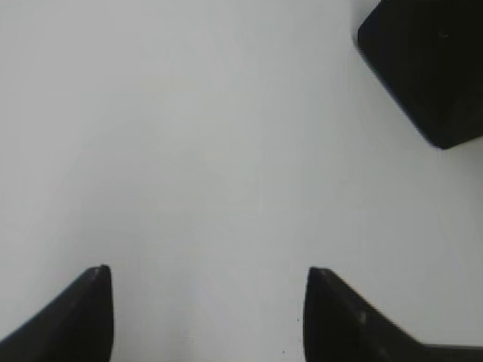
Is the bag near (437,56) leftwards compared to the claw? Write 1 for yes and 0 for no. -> 0
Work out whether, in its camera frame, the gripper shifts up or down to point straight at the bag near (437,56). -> Up
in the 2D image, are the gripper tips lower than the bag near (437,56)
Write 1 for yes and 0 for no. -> 1
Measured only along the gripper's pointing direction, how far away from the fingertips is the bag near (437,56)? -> ~0.295 m
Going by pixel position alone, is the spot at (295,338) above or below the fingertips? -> Below
